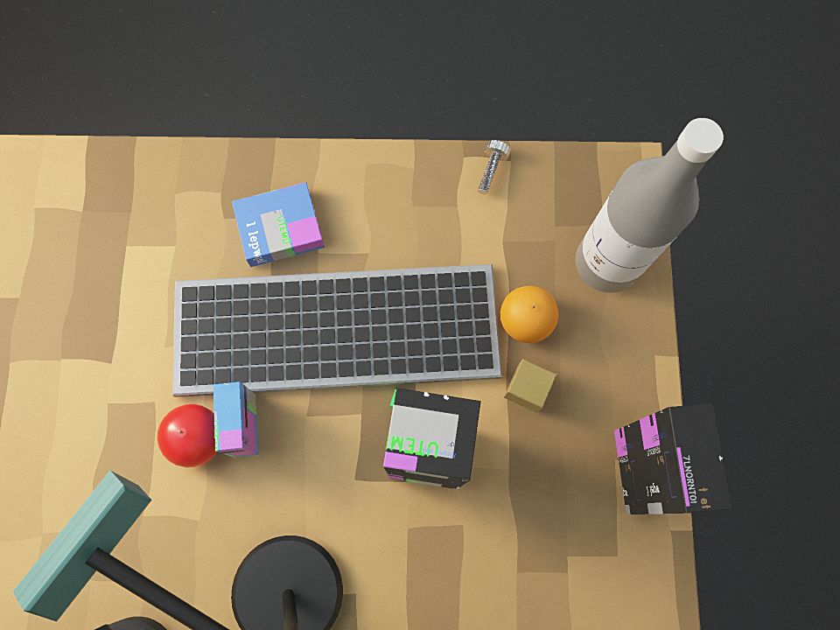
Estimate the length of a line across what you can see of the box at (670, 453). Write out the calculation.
Physical size ≈ 8.9 cm
Edges: (664, 408), (679, 513)
Size in the image = √((679 - 664)² + (513 - 408)²) = 106 px
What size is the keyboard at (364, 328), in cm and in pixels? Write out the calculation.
Physical size ≈ 35.6 cm
Edges: (174, 339), (497, 321)
Size in the image = √((497 - 174)² + (339 - 321)²) = 324 px
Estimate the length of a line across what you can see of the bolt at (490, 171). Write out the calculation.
Physical size ≈ 6.4 cm
Edges: (483, 193), (500, 142)
Size in the image = √((500 - 483)² + (193 - 142)²) = 54 px
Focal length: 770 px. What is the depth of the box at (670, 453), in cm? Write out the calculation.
Depth = focal length × physical size / size in the image = 770 × 8.9 / 106 = 64.7 cm
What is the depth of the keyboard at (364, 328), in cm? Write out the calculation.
Depth = focal length × physical size / size in the image = 770 × 35.6 / 324 = 84.6 cm
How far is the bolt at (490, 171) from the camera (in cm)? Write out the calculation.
Depth = focal length × physical size / size in the image = 770 × 6.4 / 54 = 91.3 cm
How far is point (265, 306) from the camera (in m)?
0.855
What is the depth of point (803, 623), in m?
1.465
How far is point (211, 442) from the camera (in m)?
0.784
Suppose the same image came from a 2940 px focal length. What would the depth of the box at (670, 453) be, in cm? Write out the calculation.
Depth = focal length × physical size / size in the image = 2940 × 8.9 / 106 = 246.8 cm
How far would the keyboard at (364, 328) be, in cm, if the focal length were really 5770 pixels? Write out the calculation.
Depth = focal length × physical size / size in the image = 5770 × 35.6 / 324 = 634.0 cm
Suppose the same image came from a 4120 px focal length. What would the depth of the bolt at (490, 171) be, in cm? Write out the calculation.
Depth = focal length × physical size / size in the image = 4120 × 6.4 / 54 = 488.3 cm
